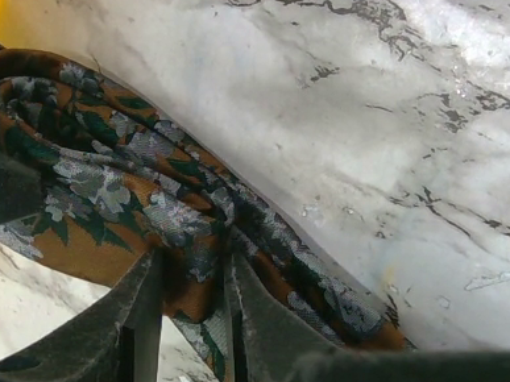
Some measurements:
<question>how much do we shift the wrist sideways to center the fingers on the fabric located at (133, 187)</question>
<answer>16mm to the left.</answer>
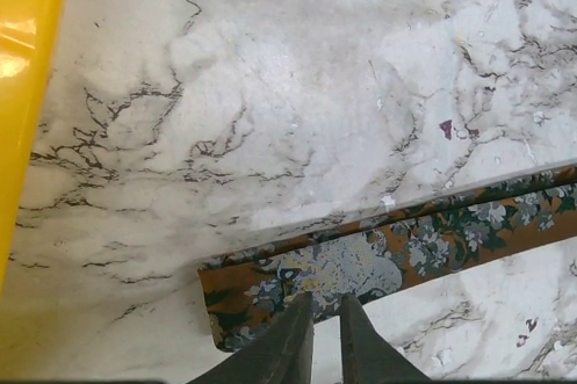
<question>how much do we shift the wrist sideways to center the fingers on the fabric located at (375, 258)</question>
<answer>18mm to the right.</answer>
